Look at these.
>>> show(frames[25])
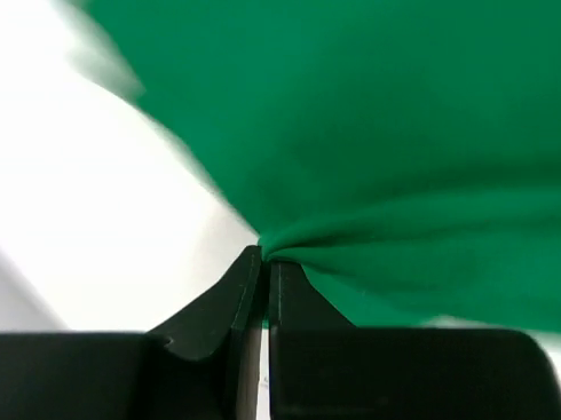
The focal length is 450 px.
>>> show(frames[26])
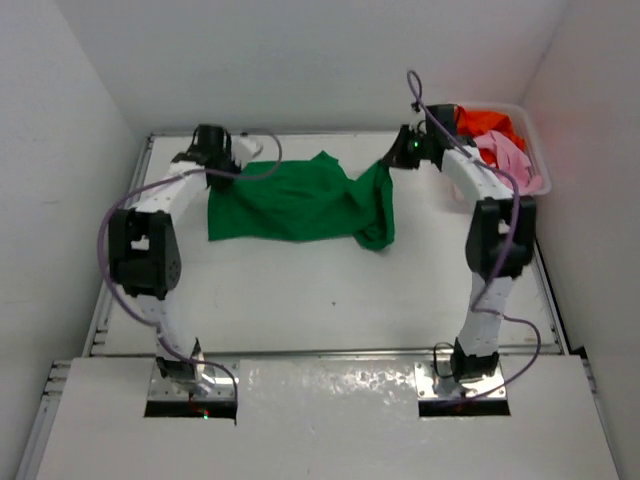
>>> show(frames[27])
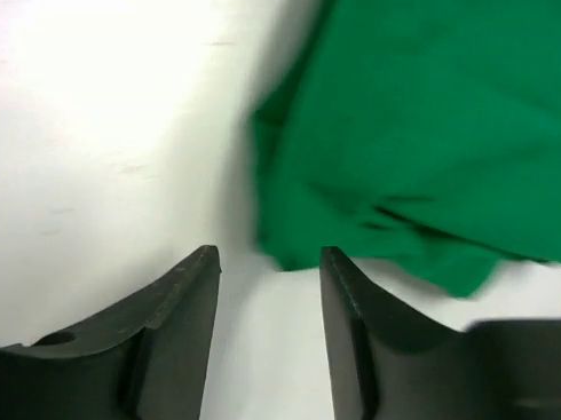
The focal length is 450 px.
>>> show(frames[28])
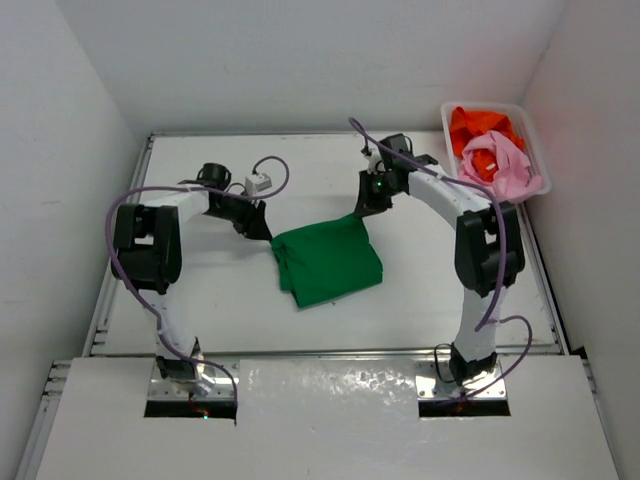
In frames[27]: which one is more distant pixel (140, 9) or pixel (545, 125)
pixel (545, 125)
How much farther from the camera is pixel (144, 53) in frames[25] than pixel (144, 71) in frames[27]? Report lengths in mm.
79 mm
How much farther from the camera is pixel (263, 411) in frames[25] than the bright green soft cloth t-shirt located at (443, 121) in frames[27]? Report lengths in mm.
110 mm
